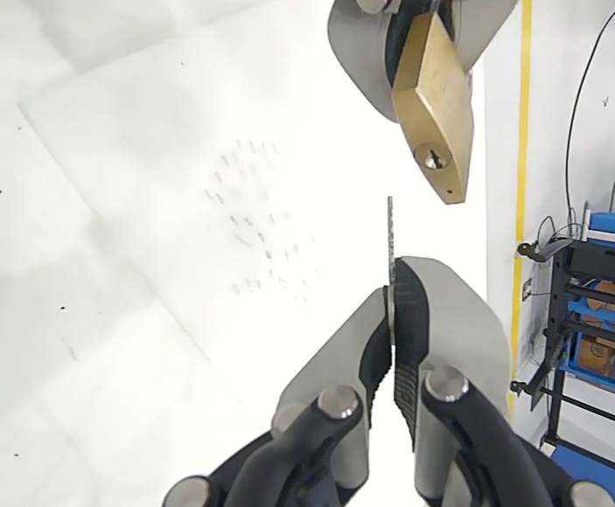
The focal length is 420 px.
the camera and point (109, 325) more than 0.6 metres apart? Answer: no
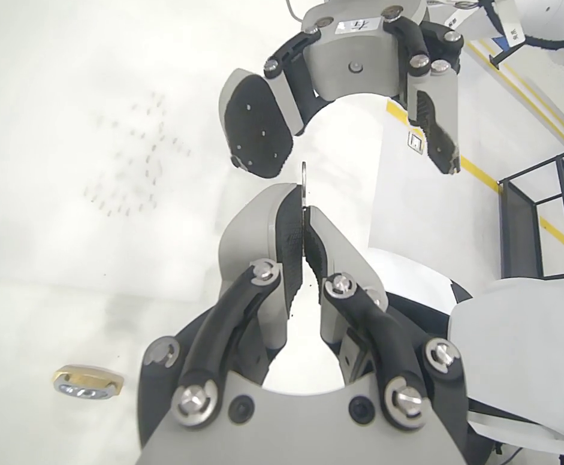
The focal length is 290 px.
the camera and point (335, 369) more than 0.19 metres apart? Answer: yes
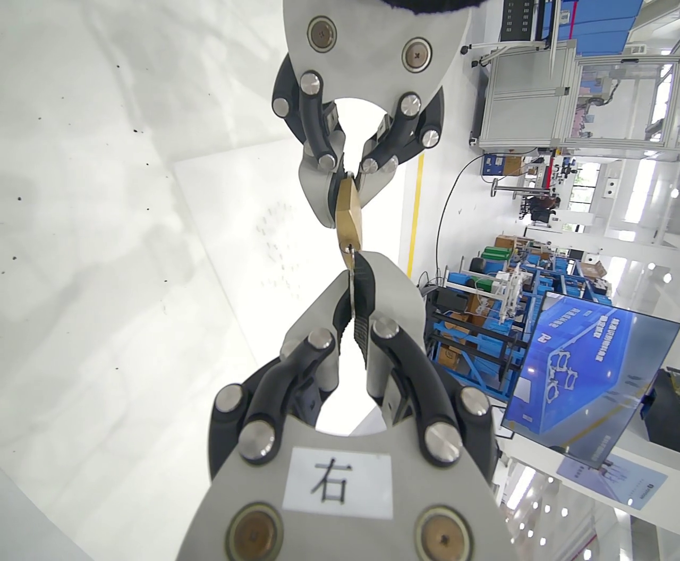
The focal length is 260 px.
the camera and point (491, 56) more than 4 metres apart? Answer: no
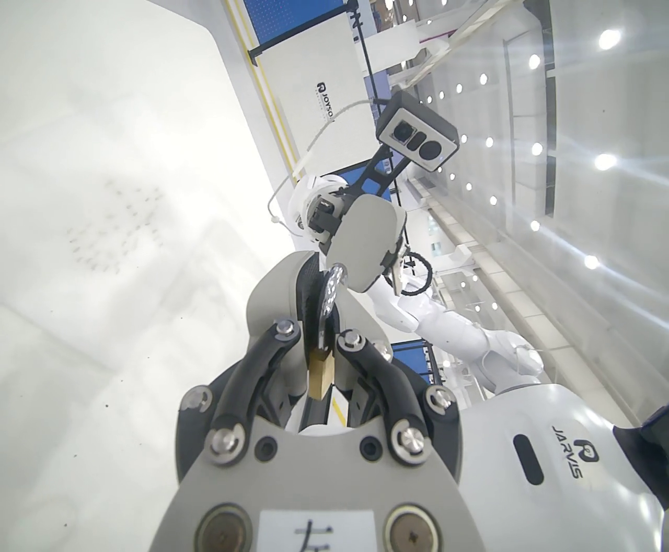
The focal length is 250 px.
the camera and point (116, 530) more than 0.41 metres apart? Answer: no
